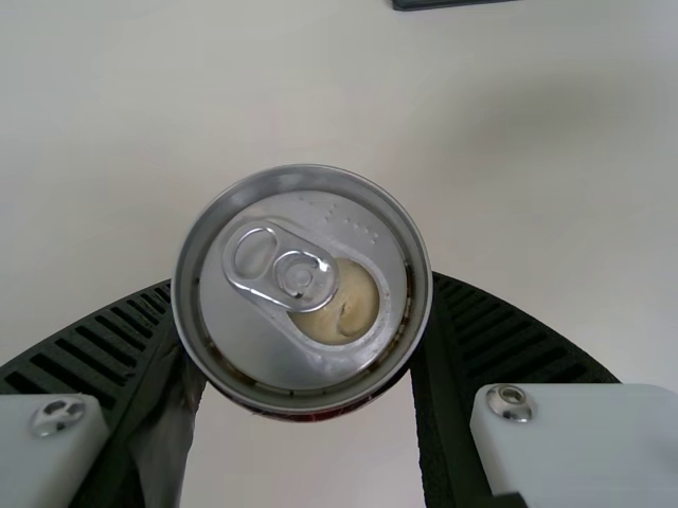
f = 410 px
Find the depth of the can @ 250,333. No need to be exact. ~4 inches
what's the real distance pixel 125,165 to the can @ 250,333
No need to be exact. ~11 inches
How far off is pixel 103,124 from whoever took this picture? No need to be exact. ~13 inches
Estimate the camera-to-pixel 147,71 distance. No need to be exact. ~13 inches
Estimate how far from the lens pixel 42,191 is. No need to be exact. ~12 inches
